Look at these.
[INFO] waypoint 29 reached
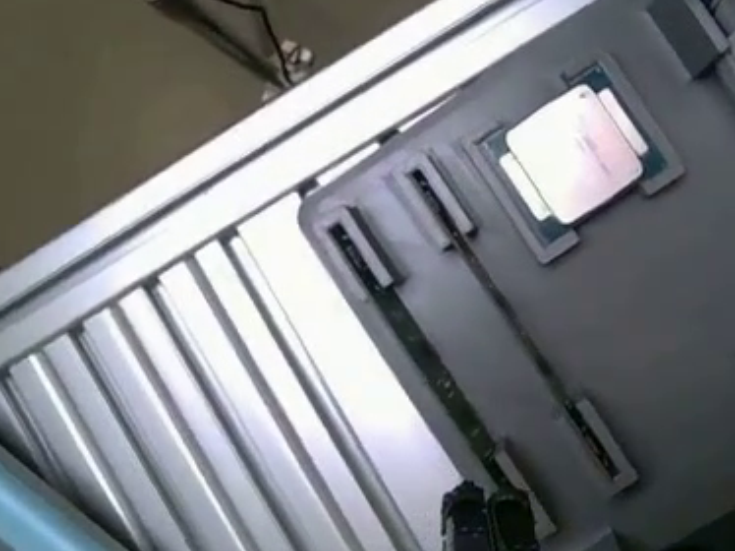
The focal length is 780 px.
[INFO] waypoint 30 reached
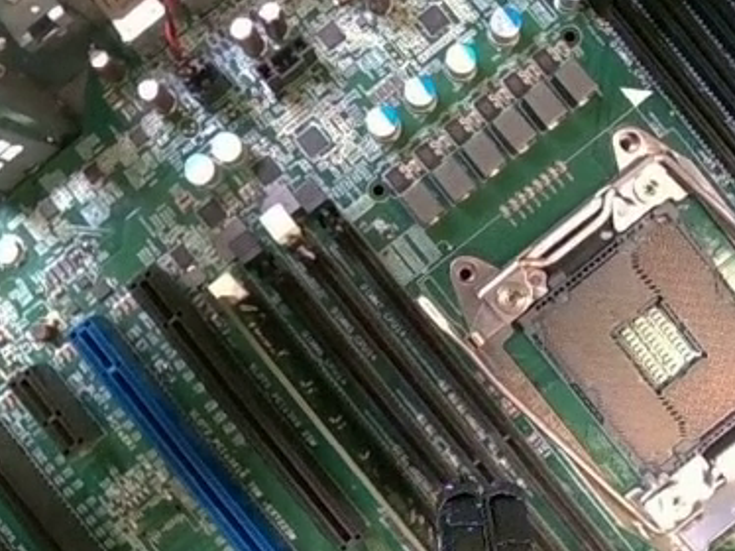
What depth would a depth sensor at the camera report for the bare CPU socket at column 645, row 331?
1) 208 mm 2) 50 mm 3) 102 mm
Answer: 1
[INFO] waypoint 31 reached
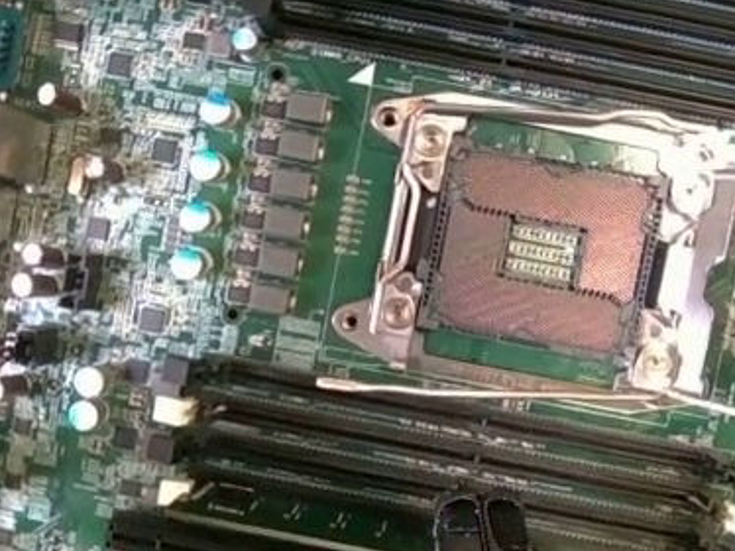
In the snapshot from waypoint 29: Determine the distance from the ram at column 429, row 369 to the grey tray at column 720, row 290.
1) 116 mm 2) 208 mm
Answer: 1
